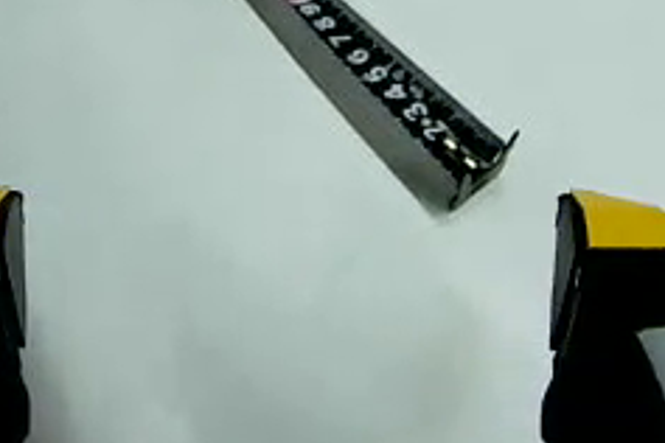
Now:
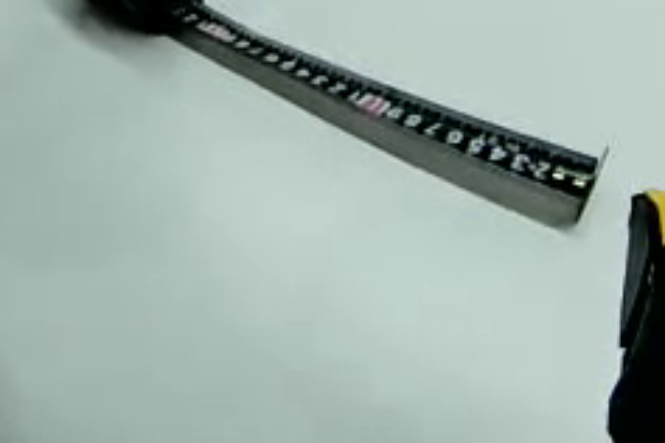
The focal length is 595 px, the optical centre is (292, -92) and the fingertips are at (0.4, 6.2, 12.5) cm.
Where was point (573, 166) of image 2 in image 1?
[471, 140]
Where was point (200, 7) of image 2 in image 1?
out of view
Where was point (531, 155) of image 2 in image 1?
[431, 108]
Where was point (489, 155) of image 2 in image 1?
[385, 90]
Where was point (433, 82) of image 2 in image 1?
out of view
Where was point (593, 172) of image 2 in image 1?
[494, 156]
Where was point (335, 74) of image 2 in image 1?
out of view
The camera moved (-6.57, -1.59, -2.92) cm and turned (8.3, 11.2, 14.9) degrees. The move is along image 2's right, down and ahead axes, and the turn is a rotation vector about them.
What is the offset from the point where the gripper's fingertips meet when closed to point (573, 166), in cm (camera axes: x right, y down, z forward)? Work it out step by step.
Match in image 1: (471, 140)
Lens distortion: too large to triangulate
Depth by eye ≈ 19.6 cm
Right of the camera ≈ 10.8 cm
Down from the camera ≈ 10.0 cm
From the fingertips = (right, down, depth) − fingertips = (10.8, 10.0, 19.6) − (0.4, 6.2, 12.5) = (10.4, 3.8, 7.1) cm
If I closed now, would that point be between the fingertips? no
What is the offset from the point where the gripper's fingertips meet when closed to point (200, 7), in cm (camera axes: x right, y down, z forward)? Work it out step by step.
Match in image 1: out of view, so can't triangulate
Depth by eye ≈ 32.8 cm
Right of the camera ≈ -5.2 cm
Down from the camera ≈ 5.6 cm
From the fingertips = (right, down, depth) − fingertips = (-5.2, 5.6, 32.8) − (0.4, 6.2, 12.5) = (-5.6, -0.6, 20.3) cm
If I closed now, would that point be between the fingertips? no
